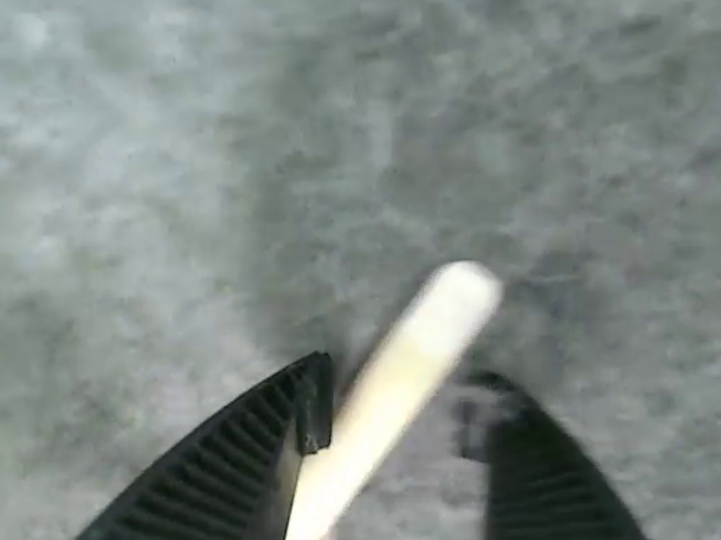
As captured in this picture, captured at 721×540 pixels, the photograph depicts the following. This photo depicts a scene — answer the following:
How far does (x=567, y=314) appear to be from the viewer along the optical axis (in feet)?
0.36

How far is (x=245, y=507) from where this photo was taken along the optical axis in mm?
89

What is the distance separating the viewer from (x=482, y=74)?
0.325 ft

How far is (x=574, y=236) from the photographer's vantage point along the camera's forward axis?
0.10m

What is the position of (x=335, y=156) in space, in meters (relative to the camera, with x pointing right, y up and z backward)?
(-0.004, 0.019, -0.106)

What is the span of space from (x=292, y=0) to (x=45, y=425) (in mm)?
95

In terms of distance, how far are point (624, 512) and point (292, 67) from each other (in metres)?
0.08

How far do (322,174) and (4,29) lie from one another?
5.7 cm

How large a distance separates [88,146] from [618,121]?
3.48 inches

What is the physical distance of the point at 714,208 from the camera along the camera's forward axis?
0.10 meters

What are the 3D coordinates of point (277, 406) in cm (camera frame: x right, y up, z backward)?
(-1.5, -2.4, -11.2)

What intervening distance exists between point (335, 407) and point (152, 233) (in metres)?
0.05

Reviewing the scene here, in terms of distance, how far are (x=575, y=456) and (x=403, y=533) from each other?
4.7 cm

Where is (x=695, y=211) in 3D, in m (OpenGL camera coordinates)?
(0.055, 0.010, -0.102)

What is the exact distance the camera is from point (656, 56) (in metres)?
0.10

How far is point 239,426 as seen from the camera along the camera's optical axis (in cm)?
10.4

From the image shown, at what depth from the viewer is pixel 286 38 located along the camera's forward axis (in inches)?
3.96

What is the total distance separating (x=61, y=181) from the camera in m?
0.11
